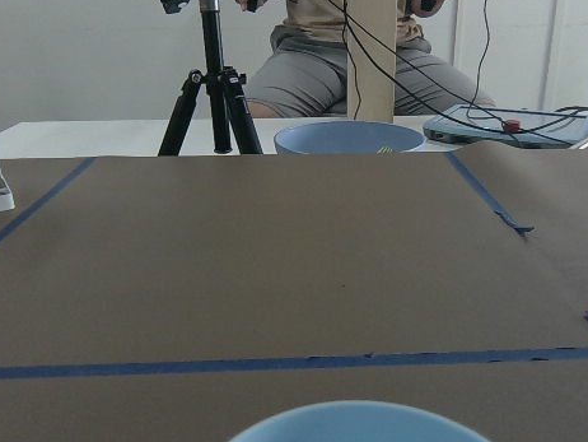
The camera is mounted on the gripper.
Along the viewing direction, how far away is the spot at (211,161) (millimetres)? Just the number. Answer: 659
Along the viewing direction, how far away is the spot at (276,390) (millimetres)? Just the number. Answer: 289
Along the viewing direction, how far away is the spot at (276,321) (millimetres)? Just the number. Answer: 347
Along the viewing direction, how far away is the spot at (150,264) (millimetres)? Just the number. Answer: 423
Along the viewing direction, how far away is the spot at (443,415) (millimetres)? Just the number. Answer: 266
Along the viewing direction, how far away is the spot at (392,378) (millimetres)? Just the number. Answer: 292
